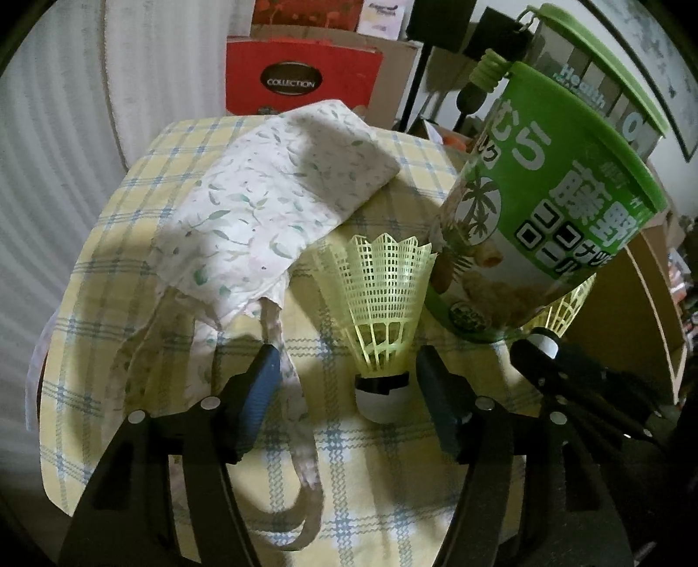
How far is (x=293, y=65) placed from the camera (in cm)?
37.5

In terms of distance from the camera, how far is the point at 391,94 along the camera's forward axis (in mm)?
515

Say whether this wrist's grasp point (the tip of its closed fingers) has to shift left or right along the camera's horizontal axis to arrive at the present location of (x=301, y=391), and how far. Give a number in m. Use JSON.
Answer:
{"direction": "left", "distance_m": 0.022}

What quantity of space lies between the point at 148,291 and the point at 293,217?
4.00 inches

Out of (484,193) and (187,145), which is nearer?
(484,193)

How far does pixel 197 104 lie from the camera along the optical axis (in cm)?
29.0

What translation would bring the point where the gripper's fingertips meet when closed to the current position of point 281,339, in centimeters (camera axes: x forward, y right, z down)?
(0.5, -3.4, -0.4)

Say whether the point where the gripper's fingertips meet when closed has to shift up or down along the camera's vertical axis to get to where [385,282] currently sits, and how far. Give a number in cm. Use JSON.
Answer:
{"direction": "up", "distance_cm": 3.4}

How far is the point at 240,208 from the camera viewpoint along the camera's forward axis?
0.430 ft

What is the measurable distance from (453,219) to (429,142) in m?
0.222

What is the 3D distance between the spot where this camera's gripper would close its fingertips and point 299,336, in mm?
27

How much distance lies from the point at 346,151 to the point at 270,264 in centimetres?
13.8

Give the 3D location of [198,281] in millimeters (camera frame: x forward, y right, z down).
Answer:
(104, -64, 0)

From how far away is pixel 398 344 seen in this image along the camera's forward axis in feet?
0.380

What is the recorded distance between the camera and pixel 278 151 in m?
0.174

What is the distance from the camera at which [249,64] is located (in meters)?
0.357

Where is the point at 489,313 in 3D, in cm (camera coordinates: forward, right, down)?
(13.4, 7.9, 1.8)

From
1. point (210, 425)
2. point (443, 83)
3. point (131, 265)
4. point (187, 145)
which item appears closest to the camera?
point (210, 425)

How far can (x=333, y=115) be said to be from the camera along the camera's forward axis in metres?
0.216

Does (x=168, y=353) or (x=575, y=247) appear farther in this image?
(x=168, y=353)

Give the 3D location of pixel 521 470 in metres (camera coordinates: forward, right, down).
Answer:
(0.114, 0.112, 0.122)

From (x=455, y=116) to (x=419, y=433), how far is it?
114.7 cm

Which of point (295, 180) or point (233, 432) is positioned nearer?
point (233, 432)

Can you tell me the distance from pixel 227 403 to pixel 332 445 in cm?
6.4

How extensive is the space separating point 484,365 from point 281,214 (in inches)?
6.05

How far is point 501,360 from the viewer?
0.512ft

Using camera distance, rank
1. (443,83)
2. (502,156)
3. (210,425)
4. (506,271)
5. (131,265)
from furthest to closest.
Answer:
1. (443,83)
2. (131,265)
3. (506,271)
4. (502,156)
5. (210,425)
